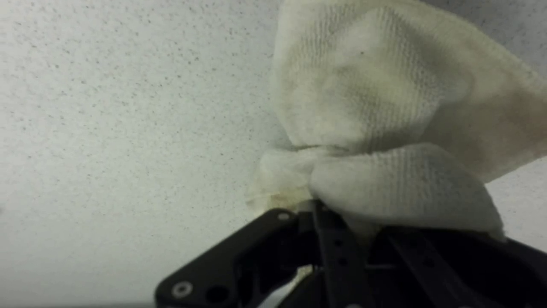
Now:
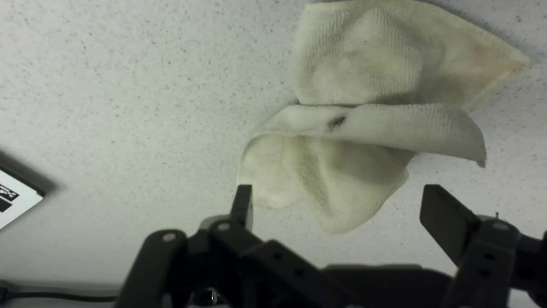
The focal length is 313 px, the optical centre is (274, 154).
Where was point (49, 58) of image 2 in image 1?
out of view
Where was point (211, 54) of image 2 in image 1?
[98, 52]
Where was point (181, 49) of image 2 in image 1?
[65, 50]
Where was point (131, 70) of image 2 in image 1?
[23, 78]
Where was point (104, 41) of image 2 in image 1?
out of view
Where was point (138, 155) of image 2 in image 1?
[61, 169]
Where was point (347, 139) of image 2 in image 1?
moved
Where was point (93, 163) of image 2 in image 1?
[19, 182]
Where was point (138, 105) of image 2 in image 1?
[42, 115]
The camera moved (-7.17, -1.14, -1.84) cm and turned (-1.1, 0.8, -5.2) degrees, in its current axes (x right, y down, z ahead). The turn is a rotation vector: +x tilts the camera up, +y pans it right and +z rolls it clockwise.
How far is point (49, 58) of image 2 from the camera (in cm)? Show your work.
Match in image 1: out of view, so can't triangulate
Estimated depth ≈ 24.7 cm
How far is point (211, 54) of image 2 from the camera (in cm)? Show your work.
Match in image 1: (98, 52)
Lens distortion: small
With the camera's turn undone = (98, 52) rotated by (1.1, -0.8, 5.2) degrees = (101, 28)
Parallax in x = 101 - 211 = -110 px
Pixels from centre = 101 - 274 = -173 px
Depth = (focal length * move right - pixels from centre * move ahead) / parallax = (313 * (-7.17) - (-173) * (-1.84)) / (-110) = (-2244.21 - 318.32) / (-110) = -2562.53 / (-110) = 23.3 cm
